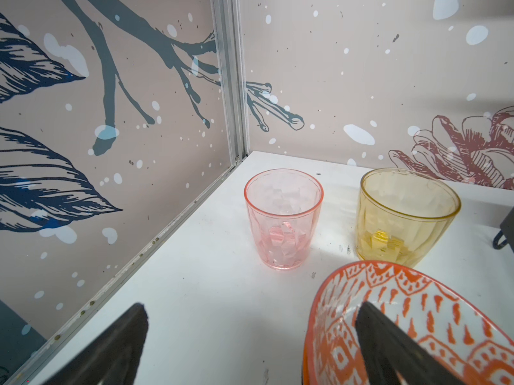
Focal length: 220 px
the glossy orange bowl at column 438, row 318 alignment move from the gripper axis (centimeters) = 11.8 right, 4.0 down
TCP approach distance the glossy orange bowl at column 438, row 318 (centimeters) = 2.3
